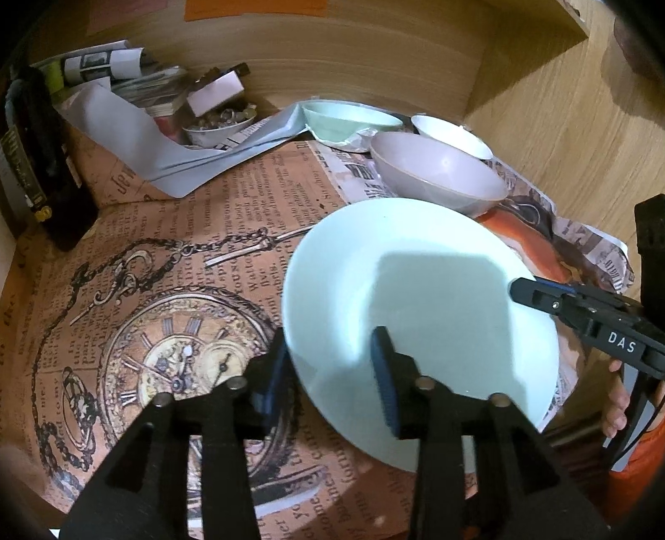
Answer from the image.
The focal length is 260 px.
### what depth is the spot at (363, 261) at
[1] 10 in
[2] 3 in
[3] 4 in
[4] 7 in
[4] 7 in

### Work out how far the spot at (424, 95) is from the camera's viewpoint.
[1] 15 in
[2] 9 in
[1] 15 in

### I need to know if the spot at (186, 97) is closer than 20 in to the camera.
[1] No
[2] Yes
[2] Yes

### Can you see whether the spot at (313, 303) or the spot at (426, 203) is farther from the camera?
[1] the spot at (426, 203)
[2] the spot at (313, 303)
[1] the spot at (426, 203)

